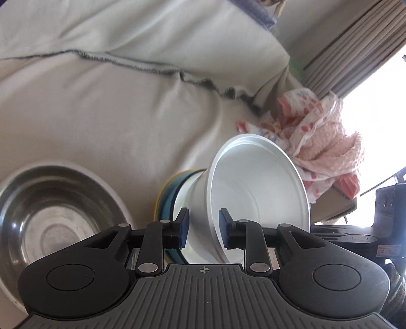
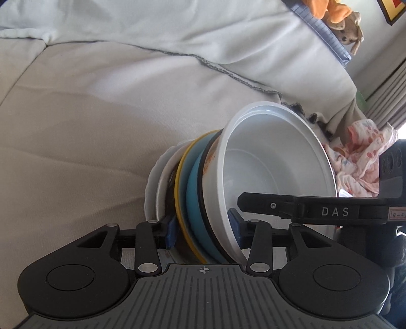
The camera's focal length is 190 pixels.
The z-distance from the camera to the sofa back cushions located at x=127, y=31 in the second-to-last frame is 326 mm.
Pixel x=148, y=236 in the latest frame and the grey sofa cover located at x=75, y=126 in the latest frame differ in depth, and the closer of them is pixel x=148, y=236 in the latest frame.
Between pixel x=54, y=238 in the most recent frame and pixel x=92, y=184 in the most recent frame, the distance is 75 mm.
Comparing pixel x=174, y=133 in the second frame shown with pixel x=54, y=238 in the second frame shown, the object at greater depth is pixel x=174, y=133 in the second frame shown.
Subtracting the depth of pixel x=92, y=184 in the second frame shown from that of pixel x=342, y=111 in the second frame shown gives 465 mm.
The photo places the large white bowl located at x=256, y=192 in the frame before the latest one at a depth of 185 mm.
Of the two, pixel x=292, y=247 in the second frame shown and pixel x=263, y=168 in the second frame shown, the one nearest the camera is pixel x=292, y=247 in the second frame shown.
